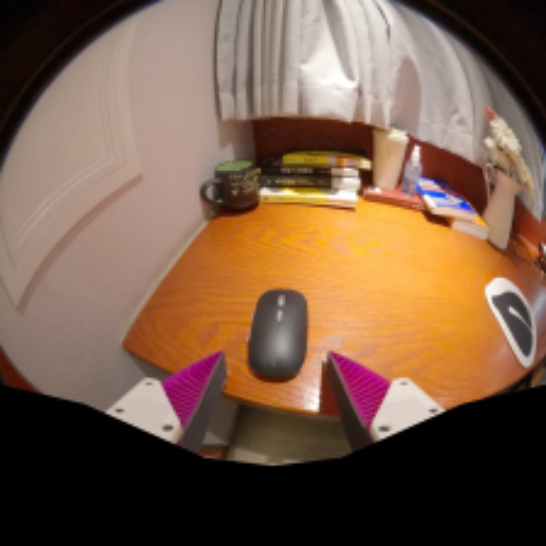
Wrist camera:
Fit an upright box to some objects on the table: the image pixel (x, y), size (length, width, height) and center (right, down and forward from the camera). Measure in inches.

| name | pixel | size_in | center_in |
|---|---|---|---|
| black computer mouse | [279, 327] | [3.7, 2.2, 1.2] | [0.3, 2.5, 8.4] |

